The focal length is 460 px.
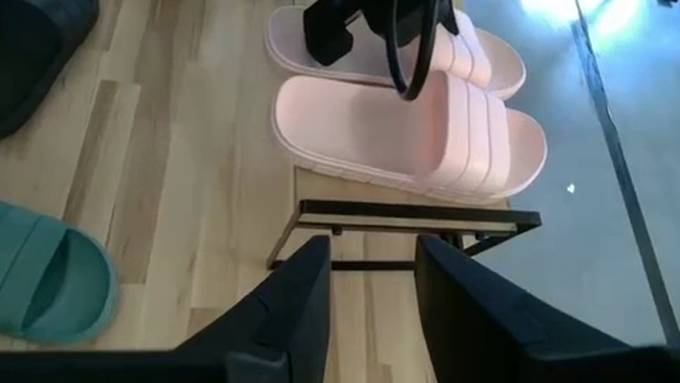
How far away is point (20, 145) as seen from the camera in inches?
18.30

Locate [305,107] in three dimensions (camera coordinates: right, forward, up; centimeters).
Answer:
(-2.8, 36.4, 6.7)

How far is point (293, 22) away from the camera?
398 millimetres

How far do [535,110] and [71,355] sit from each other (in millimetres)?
2082

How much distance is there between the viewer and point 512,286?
0.258 feet

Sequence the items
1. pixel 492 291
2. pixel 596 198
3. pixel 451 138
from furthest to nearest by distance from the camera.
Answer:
1. pixel 596 198
2. pixel 451 138
3. pixel 492 291

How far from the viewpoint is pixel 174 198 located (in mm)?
487

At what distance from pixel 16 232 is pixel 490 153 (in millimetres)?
399

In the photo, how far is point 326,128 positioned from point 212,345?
1.027 feet

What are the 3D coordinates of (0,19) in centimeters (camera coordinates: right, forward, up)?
(-35.3, 46.8, 17.9)

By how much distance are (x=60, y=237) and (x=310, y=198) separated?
231 millimetres

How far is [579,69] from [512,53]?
193.4 centimetres

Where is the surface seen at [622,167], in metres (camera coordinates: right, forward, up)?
(1.168, 1.905, 0.101)

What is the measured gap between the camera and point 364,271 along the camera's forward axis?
0.512 metres

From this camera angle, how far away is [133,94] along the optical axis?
0.522 m

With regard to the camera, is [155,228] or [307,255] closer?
[307,255]

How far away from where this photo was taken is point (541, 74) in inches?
79.09

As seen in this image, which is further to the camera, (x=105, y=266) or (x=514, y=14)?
(x=514, y=14)

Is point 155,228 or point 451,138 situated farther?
point 155,228

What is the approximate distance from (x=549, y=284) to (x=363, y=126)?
4.711ft

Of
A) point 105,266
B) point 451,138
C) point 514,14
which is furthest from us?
point 514,14

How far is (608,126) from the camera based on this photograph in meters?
1.984

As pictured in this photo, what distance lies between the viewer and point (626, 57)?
2218mm
